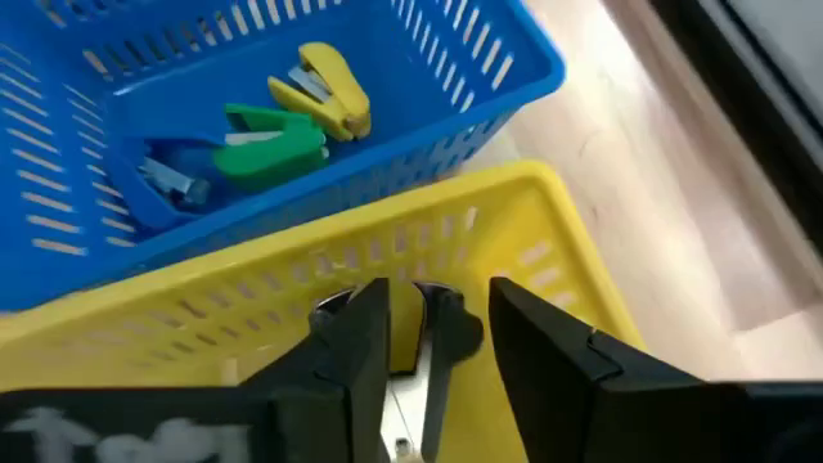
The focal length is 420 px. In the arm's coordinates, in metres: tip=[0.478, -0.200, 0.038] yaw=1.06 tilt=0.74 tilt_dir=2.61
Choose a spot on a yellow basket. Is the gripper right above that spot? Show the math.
Yellow basket: pixel (184, 327)
Spot straight below the gripper: (444, 312)
Gap right in the picture ≈ -0.071 m
Gap up in the picture ≈ -0.006 m
Picture right, in the arm's axes = (cos(yaw), sin(yaw)) = (cos(1.06), sin(1.06)) = (0.489, 0.872)
Picture up, in the arm's axes = (-sin(yaw), cos(yaw)) = (-0.872, 0.489)
Move = gap right * picture right + gap up * picture up = -0.071 * (0.489, 0.872) + (-0.006) * (-0.872, 0.489) = (-0.029, -0.065) m
Target = tip + move = (0.478, -0.200) + (-0.029, -0.065) = (0.449, -0.265) m
Length of the move = sqrt((-0.029)^2 + (-0.065)^2) = 0.071 m
Lined up (within 0.02 m)? 0.071 >= 0.02, so no
